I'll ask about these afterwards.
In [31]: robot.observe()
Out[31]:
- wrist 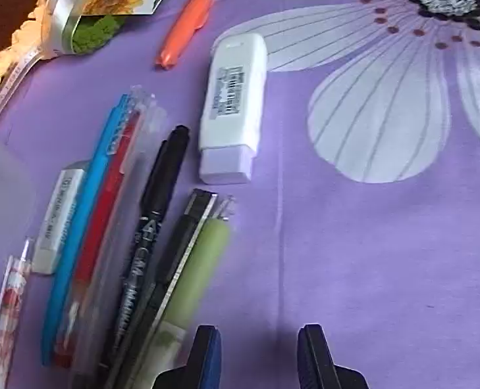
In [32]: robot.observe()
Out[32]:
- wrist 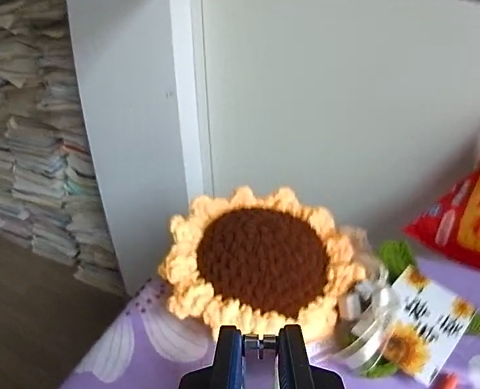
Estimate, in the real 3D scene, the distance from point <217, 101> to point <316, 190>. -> About 23.8 cm.
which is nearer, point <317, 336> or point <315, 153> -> Point <317, 336>.
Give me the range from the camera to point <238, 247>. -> About 37.6 cm.
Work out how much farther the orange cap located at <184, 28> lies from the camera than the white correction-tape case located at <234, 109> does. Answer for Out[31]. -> About 5.7 cm.
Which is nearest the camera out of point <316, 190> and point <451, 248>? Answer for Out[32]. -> Point <451, 248>.
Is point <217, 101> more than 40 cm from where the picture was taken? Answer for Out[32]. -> Yes.
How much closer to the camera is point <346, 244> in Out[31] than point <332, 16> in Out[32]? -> 41.3 cm.
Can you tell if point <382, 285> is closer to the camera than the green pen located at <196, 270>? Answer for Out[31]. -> Yes.
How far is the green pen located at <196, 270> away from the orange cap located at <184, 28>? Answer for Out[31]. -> About 15.0 cm.
